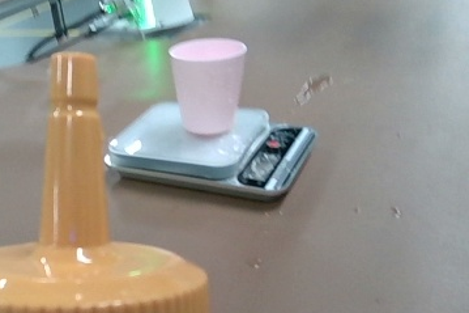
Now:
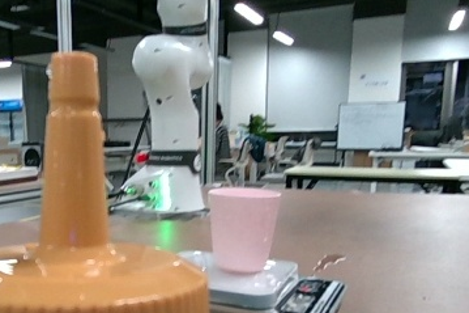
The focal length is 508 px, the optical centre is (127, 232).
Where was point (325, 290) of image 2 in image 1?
[293, 143]
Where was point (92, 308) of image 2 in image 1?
moved
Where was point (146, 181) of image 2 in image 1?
out of view
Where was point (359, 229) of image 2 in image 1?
[358, 32]
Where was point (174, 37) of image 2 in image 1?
out of view
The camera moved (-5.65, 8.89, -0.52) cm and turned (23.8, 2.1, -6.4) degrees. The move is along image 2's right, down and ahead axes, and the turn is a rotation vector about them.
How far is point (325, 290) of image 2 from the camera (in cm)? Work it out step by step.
Same point in image 1: (293, 143)
Lens distortion: small
Corrected for the turn = (293, 143) rotated by (-23.8, -2.1, 6.4) degrees = (273, 375)
Parallax in y = 375 − 290 = 85 px
Pixels from centre = 375 − 232 = 143 px
Depth = (focal length × move down − pixels from centre × move ahead) / parallax = (508 × 8.89 − 143 × (-0.52)) / 85 = (4516.12 − (-74.36)) / 85 = 4590.48 / 85 = 54.0 cm
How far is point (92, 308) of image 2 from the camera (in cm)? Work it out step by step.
Same point in image 1: it moved, so can't triangulate
Depth ≈ 7.9 cm
